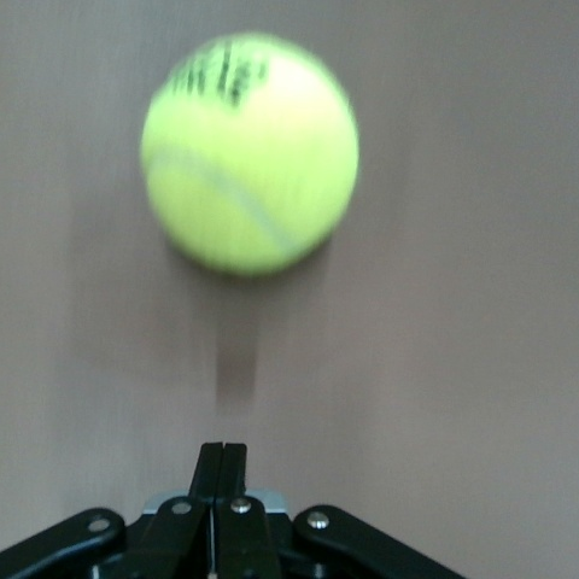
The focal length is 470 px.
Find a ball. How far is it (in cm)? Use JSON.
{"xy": [251, 150], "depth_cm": 12.6}
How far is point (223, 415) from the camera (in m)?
0.18
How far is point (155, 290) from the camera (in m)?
0.17
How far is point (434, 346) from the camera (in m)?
0.19
